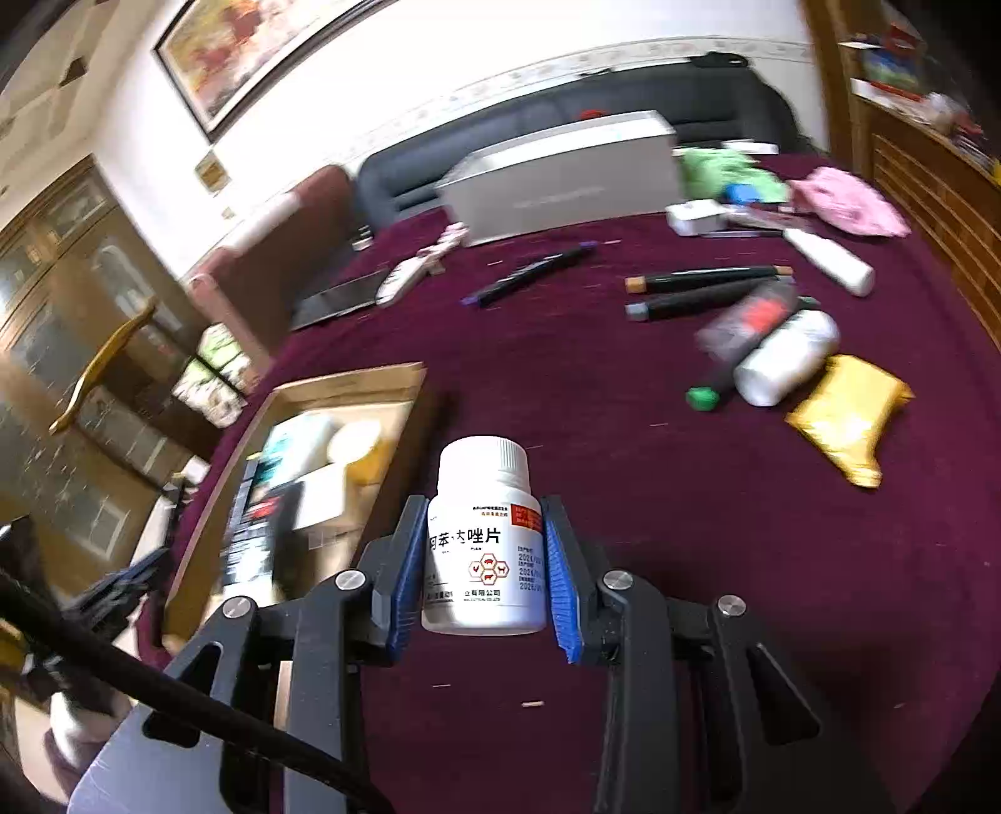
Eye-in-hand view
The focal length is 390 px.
How wide do my fingers need to spread to hold the white pill bottle? 3.0 centimeters
Compute the norm of the vector from the long grey carton at (563, 182) to the box at (351, 382). 31.1 centimeters
camera to the long grey carton distance pls 36.9 centimeters
